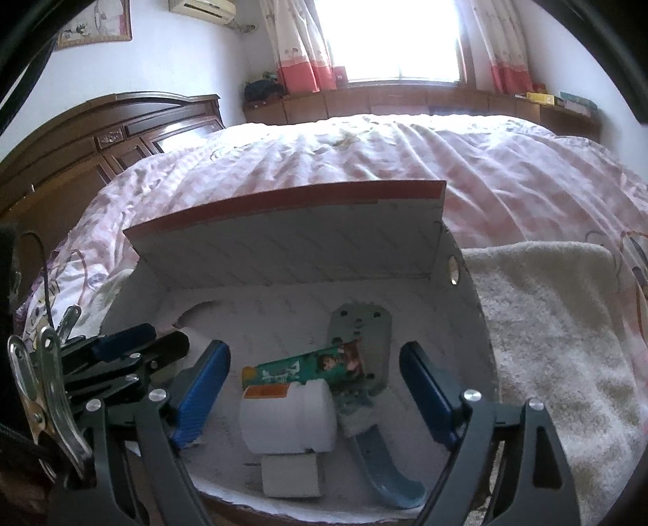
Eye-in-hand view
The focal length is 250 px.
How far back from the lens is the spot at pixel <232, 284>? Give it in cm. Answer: approximately 22.2 centimeters
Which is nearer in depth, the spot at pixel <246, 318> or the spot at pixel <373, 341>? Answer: the spot at pixel <373, 341>
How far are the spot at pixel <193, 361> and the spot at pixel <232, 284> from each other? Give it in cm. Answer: approximately 8.8 centimeters
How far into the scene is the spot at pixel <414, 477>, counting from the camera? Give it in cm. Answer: approximately 9.0 centimeters
